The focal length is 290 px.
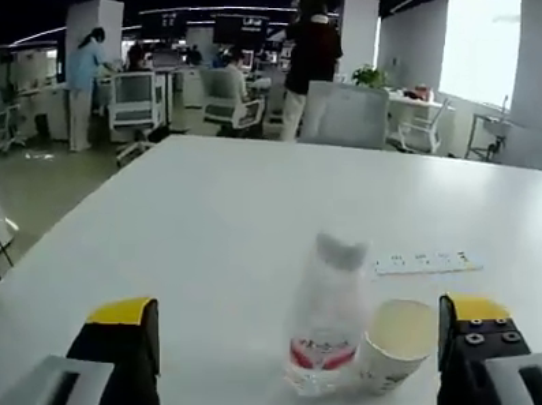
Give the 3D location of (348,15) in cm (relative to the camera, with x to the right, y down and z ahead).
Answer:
(146.5, -364.6, 463.3)

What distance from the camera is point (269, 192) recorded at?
592mm

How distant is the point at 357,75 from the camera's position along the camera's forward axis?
326.4cm

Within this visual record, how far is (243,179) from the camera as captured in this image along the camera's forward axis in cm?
64.6

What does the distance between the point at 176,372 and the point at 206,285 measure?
131 millimetres

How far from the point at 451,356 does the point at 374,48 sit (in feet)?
19.657

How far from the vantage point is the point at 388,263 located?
0.397 meters

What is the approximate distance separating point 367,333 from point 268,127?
3310 millimetres

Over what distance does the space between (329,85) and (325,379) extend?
4.841 feet

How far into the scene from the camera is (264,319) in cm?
30.7

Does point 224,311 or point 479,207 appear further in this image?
point 479,207

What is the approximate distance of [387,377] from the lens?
7.65 inches

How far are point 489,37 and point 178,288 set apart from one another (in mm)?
4036

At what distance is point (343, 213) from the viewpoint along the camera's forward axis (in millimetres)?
530

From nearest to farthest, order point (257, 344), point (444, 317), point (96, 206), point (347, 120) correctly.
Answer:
point (444, 317)
point (257, 344)
point (96, 206)
point (347, 120)

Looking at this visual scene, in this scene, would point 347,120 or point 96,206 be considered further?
point 347,120

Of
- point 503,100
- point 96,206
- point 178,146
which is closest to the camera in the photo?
point 96,206

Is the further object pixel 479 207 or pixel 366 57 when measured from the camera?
pixel 366 57

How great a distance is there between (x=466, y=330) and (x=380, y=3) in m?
6.626

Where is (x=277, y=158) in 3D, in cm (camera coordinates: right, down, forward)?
(1.8, -11.9, 78.0)

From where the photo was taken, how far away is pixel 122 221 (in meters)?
0.458

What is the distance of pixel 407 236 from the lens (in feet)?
1.512

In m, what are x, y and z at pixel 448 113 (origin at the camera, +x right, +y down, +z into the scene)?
(2.043, -0.997, 2.760)
